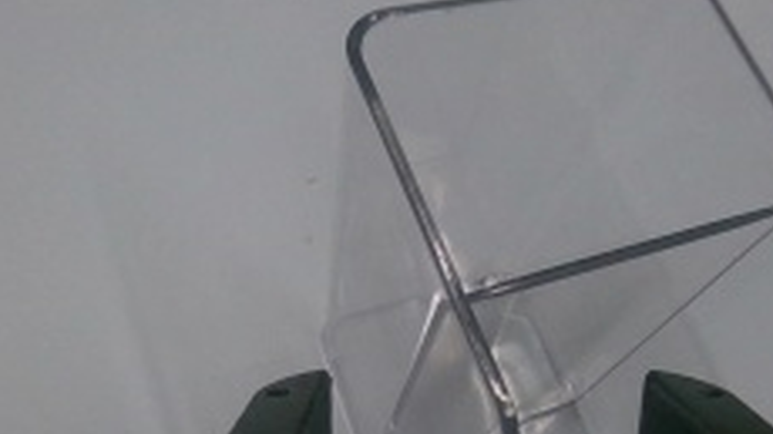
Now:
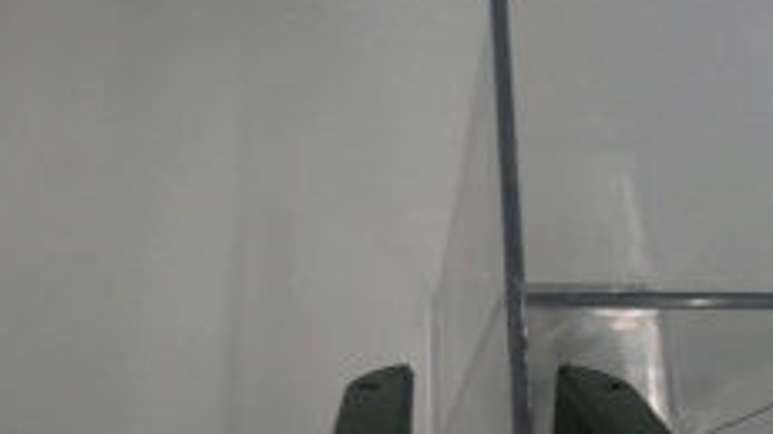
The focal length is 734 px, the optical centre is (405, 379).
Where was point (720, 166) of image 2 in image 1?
[13, 155]
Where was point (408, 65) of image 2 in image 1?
out of view
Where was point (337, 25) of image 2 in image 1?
out of view
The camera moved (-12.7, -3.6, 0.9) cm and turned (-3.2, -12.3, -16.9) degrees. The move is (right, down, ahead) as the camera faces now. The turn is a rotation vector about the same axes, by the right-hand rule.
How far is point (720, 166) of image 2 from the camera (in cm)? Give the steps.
Match in image 1: (13, 155)
Lens distortion: small
Corrected for the turn = (13, 155) rotated by (3.2, 12.3, 16.9) degrees = (270, 51)
Disparity in x = 270 - 720 = -450 px
Pixels from centre = 270 - 405 = -135 px
Depth = (focal length * move right - pixels from centre * move ahead) / disparity = (734 * (-12.7) - (-135) * 0.9) / (-450) = (-9321.8 - (-121.5)) / (-450) = -9200.3 / (-450) = 20.4 cm
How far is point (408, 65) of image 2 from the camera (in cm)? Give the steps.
Match in image 1: out of view, so can't triangulate
Depth by eye ~ 20.3 cm
